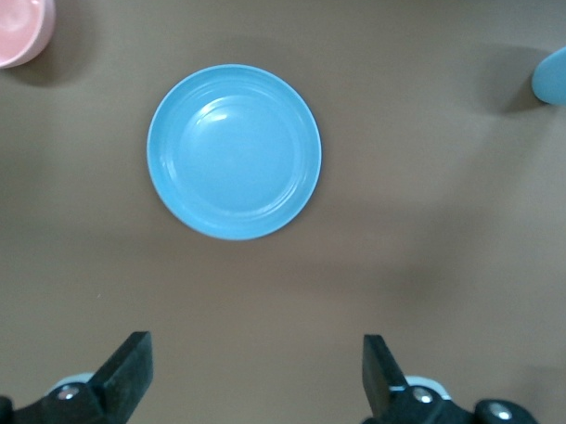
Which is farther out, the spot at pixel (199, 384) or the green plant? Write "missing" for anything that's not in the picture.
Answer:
missing
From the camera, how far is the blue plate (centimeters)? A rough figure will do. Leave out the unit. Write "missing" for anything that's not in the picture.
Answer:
43
